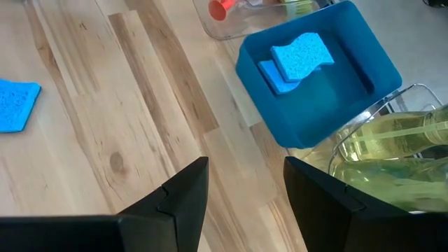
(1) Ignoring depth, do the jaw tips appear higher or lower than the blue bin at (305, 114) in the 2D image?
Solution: lower
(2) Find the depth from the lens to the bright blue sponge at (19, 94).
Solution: 278 millimeters
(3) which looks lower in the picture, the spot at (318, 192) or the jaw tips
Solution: the spot at (318, 192)
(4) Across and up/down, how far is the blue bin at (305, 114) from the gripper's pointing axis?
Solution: right 127 millimeters / down 68 millimeters
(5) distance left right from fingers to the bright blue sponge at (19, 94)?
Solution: left 270 millimeters
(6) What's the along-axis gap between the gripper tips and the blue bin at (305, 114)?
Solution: 292 millimeters
